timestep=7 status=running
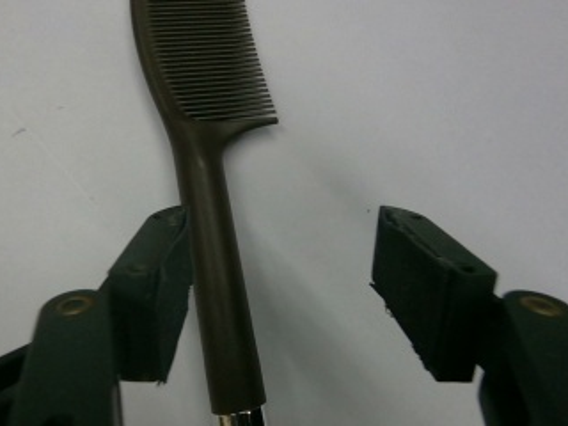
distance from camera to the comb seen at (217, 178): 14.4 centimeters
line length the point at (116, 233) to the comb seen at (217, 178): 4.6 centimeters
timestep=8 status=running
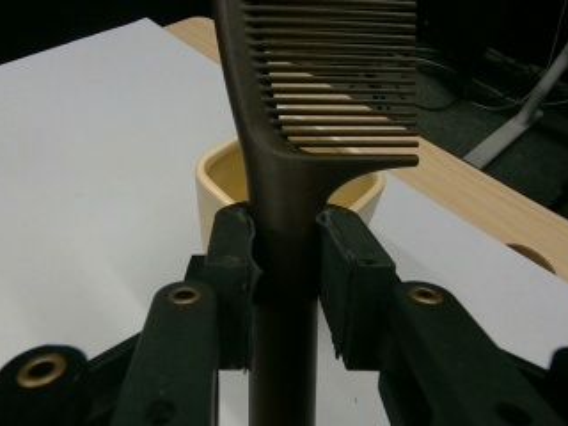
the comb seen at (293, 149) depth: 9.3 centimeters
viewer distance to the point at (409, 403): 6.6 centimeters
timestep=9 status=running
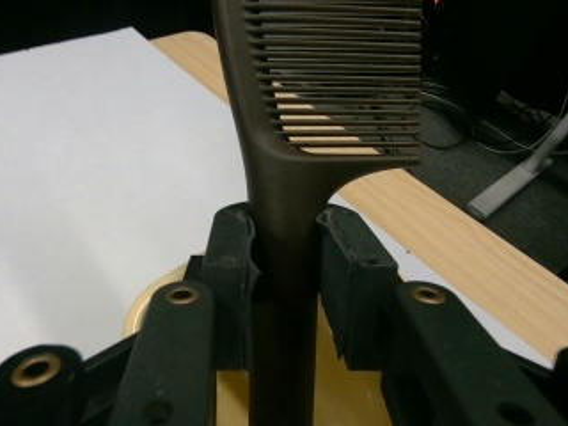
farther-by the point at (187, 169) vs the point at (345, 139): 20.4 centimeters
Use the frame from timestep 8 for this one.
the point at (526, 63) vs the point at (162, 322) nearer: The point at (162, 322)
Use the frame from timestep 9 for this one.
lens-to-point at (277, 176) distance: 9.2 centimeters
